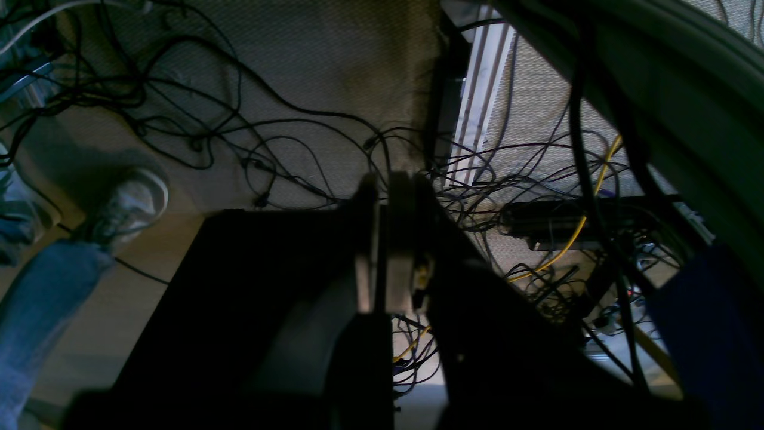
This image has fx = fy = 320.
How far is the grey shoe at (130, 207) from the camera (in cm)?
72.5
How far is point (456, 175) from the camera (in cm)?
76.3
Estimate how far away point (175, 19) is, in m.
0.57
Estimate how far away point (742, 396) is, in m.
0.14
